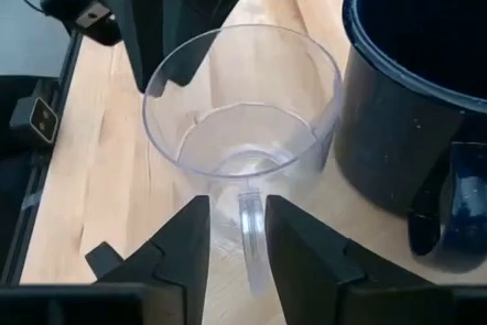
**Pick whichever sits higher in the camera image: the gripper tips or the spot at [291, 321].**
the gripper tips

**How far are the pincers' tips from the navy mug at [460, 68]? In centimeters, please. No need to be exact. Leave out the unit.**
16

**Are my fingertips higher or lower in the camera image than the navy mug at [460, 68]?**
lower

